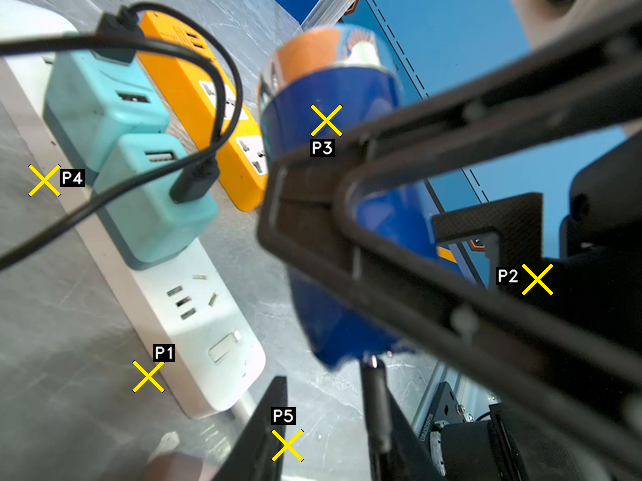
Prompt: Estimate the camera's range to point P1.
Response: 0.138 meters.

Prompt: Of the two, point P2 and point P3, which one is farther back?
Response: Point P2.

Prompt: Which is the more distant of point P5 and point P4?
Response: Point P5.

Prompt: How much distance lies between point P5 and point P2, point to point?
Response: 0.169 meters.

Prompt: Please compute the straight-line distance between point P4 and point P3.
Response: 0.169 meters.

